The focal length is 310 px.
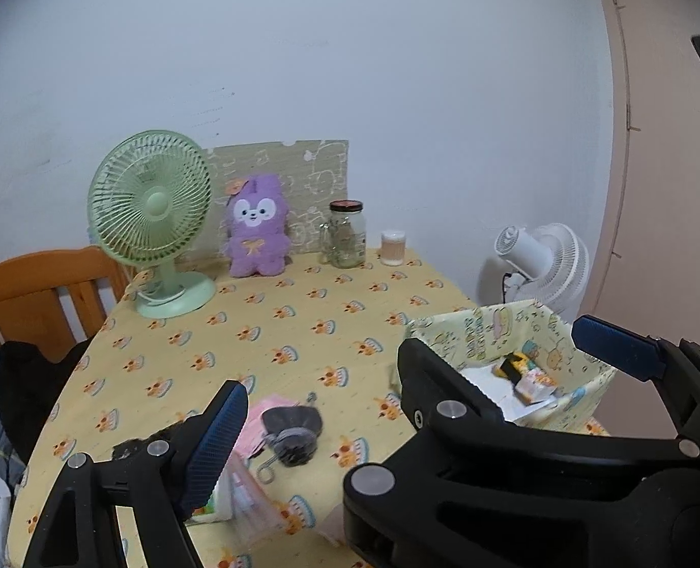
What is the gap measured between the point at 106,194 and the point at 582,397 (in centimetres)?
61.7

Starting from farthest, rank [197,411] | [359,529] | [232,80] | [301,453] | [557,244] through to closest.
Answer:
[557,244] → [232,80] → [197,411] → [301,453] → [359,529]

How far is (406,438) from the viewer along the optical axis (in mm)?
291

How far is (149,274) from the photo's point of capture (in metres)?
0.658

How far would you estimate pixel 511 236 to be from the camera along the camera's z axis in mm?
741

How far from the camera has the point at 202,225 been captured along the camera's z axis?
1.615 ft

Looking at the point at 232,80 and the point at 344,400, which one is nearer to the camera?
the point at 344,400

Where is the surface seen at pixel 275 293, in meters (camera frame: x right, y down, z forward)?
(-0.141, 0.017, 0.587)

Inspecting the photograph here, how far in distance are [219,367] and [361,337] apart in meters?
0.209

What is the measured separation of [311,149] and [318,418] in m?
0.596

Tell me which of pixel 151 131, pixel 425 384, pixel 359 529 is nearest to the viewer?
pixel 359 529

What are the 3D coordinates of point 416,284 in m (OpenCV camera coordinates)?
(0.133, 0.001, 0.619)

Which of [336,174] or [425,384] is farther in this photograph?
[336,174]

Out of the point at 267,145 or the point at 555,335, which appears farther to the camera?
the point at 267,145

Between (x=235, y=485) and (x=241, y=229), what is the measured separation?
0.508 metres

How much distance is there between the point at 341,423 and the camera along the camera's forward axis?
1.022 feet

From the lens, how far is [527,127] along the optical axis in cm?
76.3

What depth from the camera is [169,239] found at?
1.434 feet

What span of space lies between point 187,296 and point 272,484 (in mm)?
411

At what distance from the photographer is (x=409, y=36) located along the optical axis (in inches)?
23.38

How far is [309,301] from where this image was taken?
22.02 inches

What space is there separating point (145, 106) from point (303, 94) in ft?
1.228

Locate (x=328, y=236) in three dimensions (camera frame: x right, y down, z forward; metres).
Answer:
(-0.046, -0.102, 0.671)
